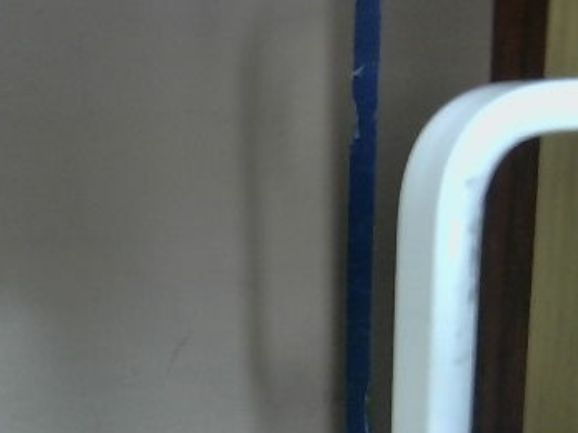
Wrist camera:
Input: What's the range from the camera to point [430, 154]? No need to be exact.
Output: 15 centimeters
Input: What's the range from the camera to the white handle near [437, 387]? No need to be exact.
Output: 15 centimeters
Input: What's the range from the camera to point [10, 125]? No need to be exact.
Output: 24 centimeters
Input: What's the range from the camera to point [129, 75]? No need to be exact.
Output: 25 centimeters
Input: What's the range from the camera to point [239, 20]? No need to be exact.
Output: 26 centimeters
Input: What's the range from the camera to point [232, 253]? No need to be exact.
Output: 27 centimeters
